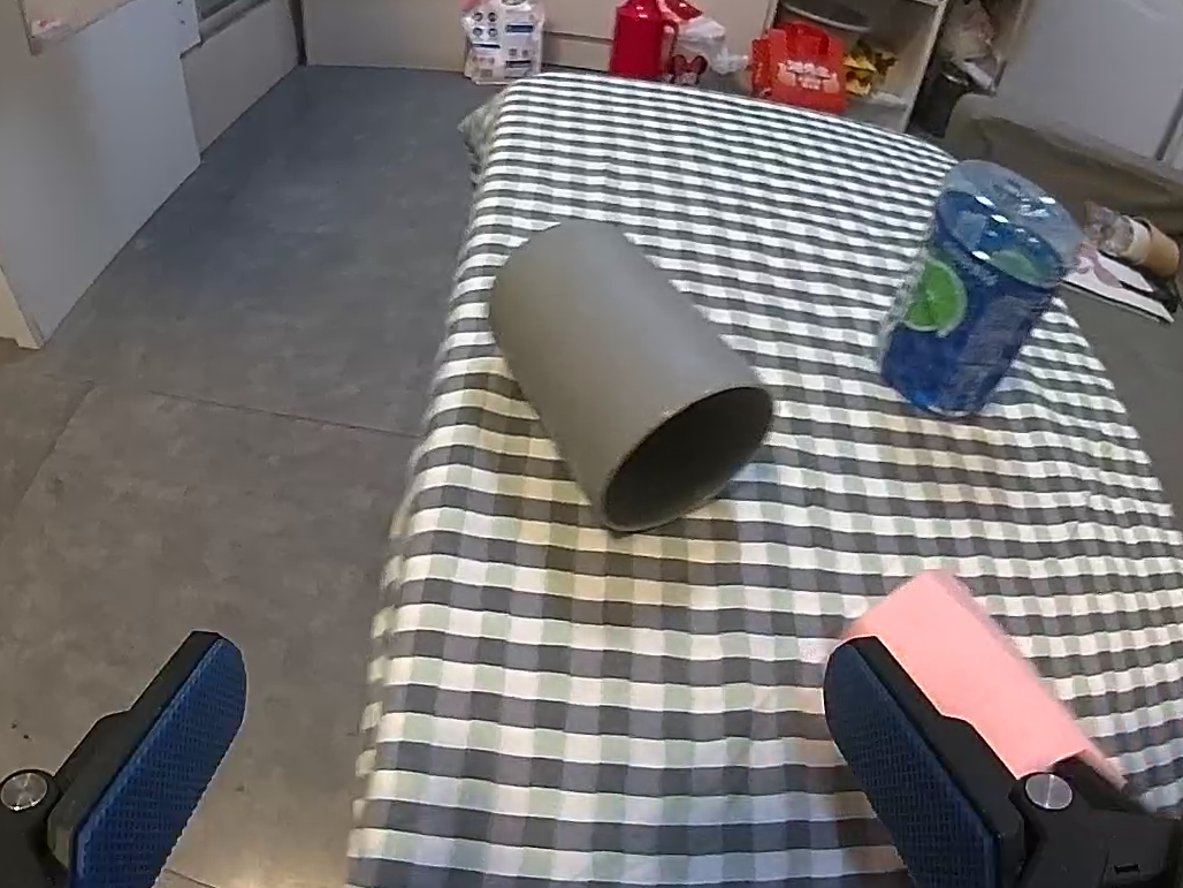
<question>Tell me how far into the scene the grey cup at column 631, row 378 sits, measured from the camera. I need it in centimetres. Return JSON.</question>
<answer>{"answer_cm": 21.5}</answer>
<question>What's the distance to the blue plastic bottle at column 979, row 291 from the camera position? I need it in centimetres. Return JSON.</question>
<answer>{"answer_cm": 25.0}</answer>
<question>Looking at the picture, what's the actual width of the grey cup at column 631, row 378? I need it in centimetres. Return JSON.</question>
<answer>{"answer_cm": 6.5}</answer>
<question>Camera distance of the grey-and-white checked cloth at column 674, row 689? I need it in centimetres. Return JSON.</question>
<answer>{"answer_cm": 21.8}</answer>
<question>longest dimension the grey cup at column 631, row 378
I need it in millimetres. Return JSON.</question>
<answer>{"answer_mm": 118}</answer>
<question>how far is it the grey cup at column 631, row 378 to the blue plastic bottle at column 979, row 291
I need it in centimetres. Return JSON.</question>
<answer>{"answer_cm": 16.7}</answer>
